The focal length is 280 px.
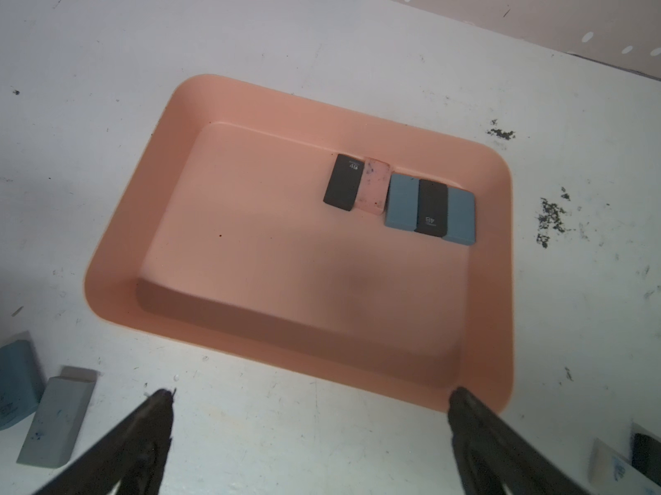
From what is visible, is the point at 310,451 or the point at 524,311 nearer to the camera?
the point at 310,451

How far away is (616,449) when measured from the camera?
0.217 metres

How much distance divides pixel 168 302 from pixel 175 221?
0.198 feet

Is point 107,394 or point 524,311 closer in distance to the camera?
point 107,394

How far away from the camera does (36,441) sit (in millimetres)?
156

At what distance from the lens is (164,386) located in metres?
0.183

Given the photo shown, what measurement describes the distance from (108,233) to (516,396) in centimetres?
30.5

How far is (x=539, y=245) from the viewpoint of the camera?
0.853 feet

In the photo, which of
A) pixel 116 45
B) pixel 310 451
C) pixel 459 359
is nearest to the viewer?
pixel 310 451

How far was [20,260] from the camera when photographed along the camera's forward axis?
192mm

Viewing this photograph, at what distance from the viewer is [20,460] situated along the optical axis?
153 mm

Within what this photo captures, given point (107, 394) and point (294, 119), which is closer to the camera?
point (107, 394)

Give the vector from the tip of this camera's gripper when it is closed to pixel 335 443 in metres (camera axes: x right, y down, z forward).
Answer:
(0.009, 0.074, 0.094)

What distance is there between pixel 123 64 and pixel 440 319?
36.3 cm

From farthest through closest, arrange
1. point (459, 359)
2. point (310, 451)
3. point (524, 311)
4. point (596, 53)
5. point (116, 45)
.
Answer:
point (596, 53), point (116, 45), point (524, 311), point (459, 359), point (310, 451)

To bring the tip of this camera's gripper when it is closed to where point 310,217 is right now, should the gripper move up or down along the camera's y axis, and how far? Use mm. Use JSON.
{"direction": "up", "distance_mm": 73}

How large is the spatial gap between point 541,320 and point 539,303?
13mm

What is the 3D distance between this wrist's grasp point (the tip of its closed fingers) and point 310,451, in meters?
0.119

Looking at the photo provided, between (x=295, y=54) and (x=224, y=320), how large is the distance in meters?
0.259

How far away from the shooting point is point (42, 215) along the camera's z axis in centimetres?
20.4

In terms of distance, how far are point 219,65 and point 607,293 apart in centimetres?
40.5

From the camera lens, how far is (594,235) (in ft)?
0.888

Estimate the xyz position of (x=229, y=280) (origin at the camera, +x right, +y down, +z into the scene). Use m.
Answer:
(-0.078, 0.023, 0.209)

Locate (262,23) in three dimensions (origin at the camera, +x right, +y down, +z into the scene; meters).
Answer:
(-0.075, -0.228, 0.297)

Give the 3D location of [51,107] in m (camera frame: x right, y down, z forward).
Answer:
(-0.253, -0.118, 0.232)

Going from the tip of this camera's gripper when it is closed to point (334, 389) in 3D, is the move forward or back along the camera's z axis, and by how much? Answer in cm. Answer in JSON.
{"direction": "forward", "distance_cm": 10.4}

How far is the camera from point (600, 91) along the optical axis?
1.088 feet
